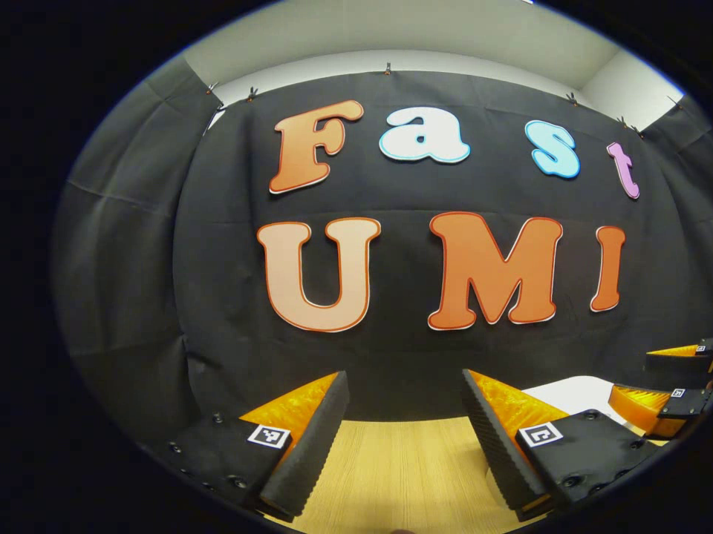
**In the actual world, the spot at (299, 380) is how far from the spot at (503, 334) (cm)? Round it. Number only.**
55

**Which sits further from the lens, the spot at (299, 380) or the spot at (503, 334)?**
spot at (299, 380)

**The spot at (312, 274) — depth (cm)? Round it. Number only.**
55

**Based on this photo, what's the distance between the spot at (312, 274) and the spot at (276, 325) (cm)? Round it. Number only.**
19

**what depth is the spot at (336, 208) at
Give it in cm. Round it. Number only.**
54

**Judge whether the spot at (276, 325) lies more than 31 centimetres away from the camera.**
yes

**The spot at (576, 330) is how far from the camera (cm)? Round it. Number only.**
43

